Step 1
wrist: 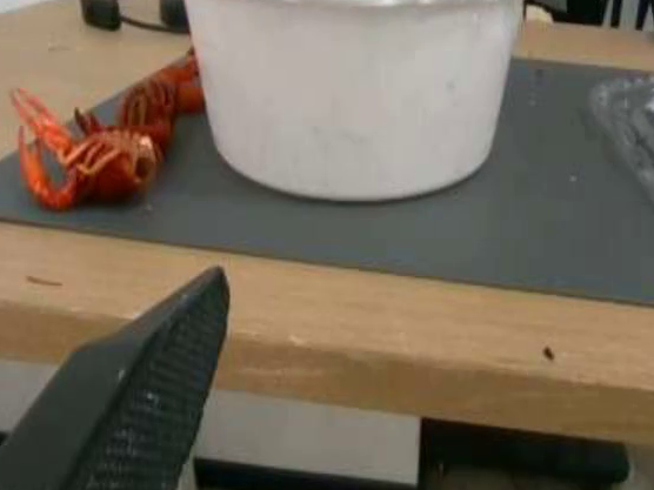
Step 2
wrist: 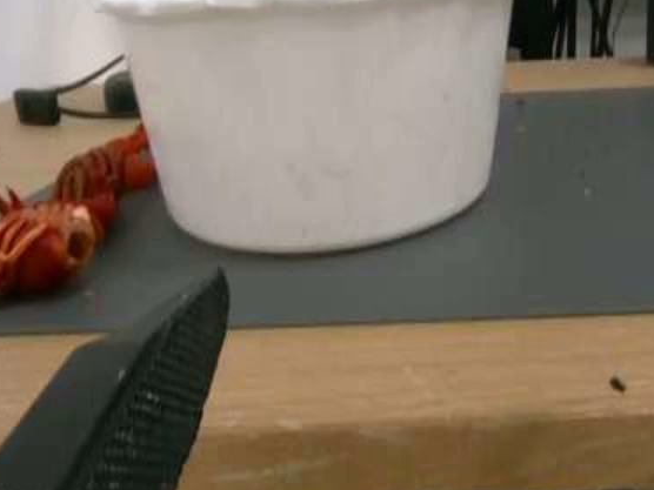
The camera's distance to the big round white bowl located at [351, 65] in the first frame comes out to 28.0 cm.
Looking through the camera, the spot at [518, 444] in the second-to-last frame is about 122.9 cm away.
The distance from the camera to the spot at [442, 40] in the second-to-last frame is 28.1 cm.
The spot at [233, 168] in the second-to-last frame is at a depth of 36.2 cm.
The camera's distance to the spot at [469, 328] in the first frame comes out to 23.4 cm.
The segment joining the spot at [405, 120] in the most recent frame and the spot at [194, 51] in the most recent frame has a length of 8.9 cm.
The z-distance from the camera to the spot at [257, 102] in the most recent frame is 24.1 cm.
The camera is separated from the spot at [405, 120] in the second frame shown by 24.7 cm.
